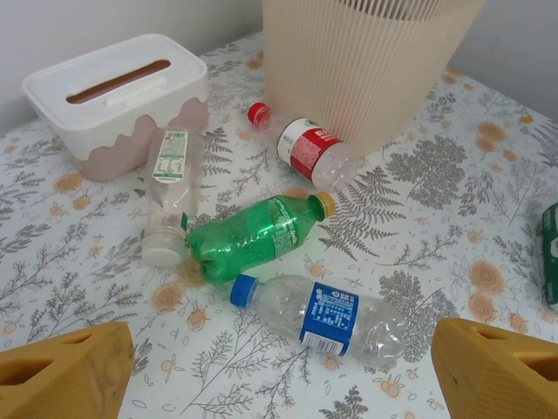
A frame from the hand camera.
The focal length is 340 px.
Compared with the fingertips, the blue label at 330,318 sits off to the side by 4.3 centimeters to the right.
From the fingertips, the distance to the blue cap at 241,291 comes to 22.9 centimeters.
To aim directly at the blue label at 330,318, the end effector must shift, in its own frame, down.
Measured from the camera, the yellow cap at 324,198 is 38.0 centimeters away.
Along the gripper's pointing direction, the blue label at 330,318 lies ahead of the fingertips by 15.3 centimeters.
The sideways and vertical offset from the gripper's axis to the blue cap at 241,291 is 3.5 centimeters to the left and 13.2 centimeters down.
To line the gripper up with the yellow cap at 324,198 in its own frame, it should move 5.0 centimeters to the right and 8.0 centimeters down.
